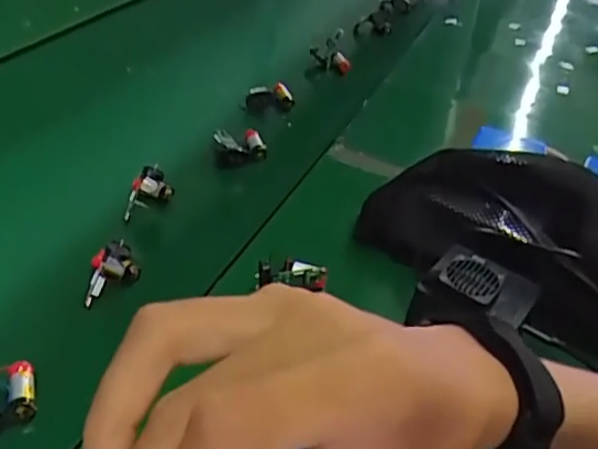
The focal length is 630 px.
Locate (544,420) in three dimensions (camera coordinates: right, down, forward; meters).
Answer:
(0.088, 0.070, 0.226)

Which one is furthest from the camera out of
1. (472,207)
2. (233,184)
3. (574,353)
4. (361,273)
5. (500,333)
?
(233,184)

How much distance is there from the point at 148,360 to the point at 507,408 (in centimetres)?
12.8

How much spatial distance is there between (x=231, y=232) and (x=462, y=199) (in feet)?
0.765

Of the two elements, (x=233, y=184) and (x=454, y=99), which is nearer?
(x=233, y=184)

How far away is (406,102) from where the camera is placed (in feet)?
2.889

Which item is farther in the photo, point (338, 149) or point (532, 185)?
point (338, 149)

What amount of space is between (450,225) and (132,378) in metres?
0.418

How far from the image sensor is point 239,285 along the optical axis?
1.959 feet

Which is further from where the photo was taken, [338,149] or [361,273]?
[338,149]

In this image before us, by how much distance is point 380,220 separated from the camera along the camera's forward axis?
565 millimetres

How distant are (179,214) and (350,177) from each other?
0.182 metres

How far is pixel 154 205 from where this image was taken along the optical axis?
23.44 inches

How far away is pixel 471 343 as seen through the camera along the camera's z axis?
239 millimetres

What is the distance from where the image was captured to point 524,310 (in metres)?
0.468

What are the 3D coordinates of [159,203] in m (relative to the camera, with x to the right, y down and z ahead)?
(-0.130, -0.020, 0.582)

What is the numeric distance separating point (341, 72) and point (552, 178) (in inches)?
14.87

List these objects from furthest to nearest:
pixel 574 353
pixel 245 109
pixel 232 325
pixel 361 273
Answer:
pixel 245 109
pixel 361 273
pixel 574 353
pixel 232 325

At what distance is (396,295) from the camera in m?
0.595

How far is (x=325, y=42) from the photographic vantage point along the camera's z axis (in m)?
0.821

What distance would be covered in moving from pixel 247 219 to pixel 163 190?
4.08 inches

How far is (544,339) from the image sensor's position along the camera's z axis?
1.544 ft

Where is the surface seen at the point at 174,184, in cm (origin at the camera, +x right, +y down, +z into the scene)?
(-12.4, -4.0, 61.8)
